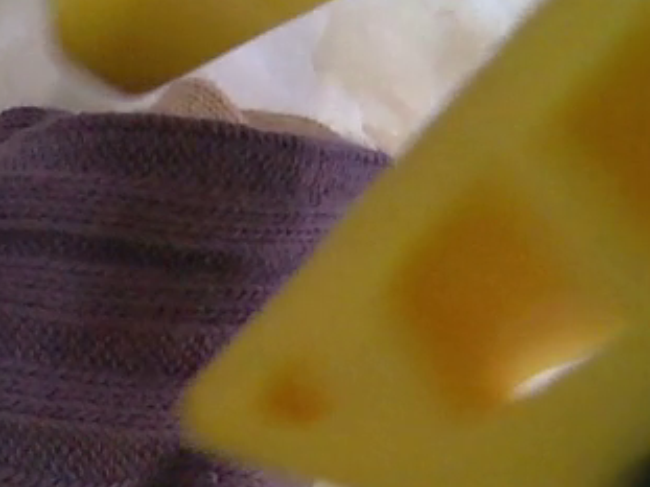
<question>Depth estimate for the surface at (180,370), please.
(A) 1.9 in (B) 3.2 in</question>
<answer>B</answer>
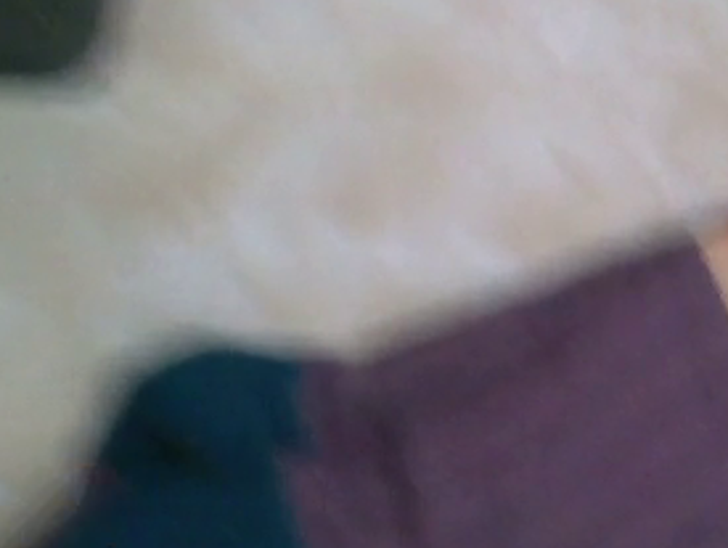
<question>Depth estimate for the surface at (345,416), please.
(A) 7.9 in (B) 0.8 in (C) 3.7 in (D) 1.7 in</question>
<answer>A</answer>
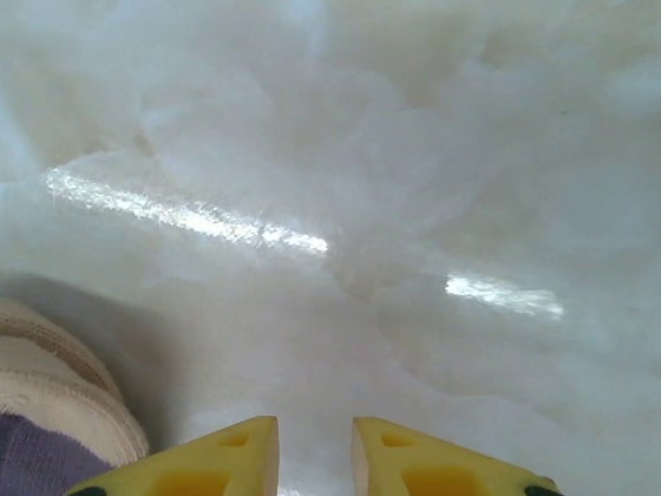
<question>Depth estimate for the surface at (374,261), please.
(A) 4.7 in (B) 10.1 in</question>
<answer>A</answer>
